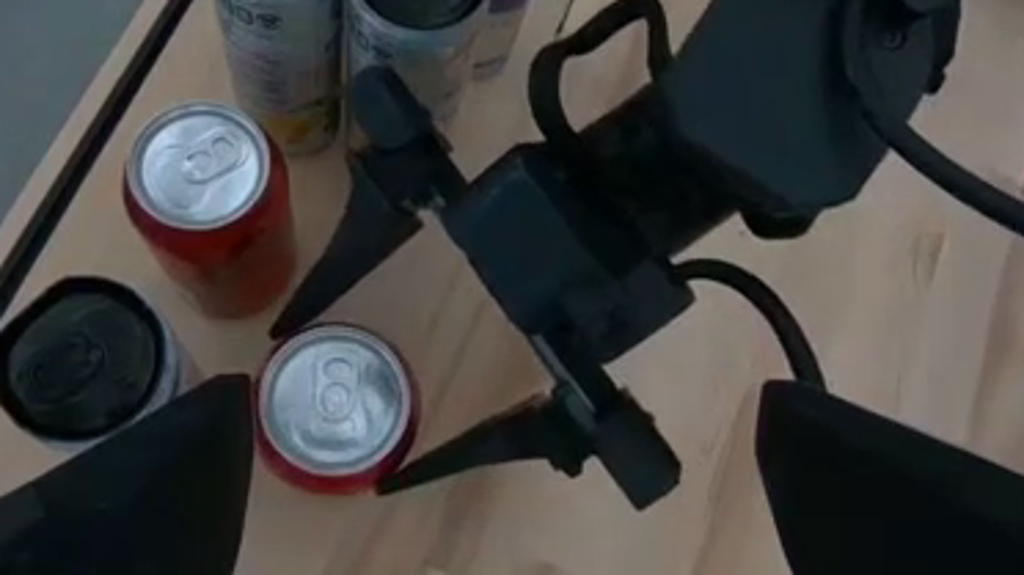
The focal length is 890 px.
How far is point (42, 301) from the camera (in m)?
0.289
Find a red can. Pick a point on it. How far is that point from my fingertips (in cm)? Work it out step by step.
Where the fingertips would meet: at (531, 428), depth ≈ 11.0 cm
Red can: at (334, 408), depth ≈ 32.5 cm
Forward = object depth - fingertip depth = 32.5 - 11.0 = 21.5 cm
Right of the fingertips ≈ -5.2 cm
Down from the fingertips ≈ 3.0 cm
Total distance = sqrt(forward^2 + right^2 + down^2) = sqrt(21.5^2 + (-5.2)^2 + 3.0^2) = 22.3 cm
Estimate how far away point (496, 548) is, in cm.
47.7
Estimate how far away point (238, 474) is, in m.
0.097
